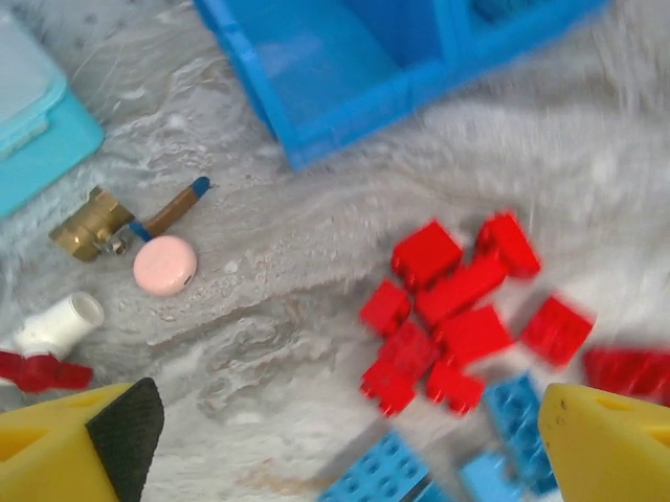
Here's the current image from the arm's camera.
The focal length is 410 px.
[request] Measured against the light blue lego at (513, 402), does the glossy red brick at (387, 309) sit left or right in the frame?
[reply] left
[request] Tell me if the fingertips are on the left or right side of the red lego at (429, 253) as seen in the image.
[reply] left
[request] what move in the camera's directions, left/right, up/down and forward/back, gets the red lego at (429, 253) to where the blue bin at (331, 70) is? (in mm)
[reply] left: 70mm, up: 177mm and forward: 115mm
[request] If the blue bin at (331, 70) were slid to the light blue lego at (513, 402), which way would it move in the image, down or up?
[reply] down
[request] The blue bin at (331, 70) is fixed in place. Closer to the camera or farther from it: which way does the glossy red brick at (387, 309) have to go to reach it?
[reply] farther
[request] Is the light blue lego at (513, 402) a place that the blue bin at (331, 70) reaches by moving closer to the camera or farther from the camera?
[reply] closer
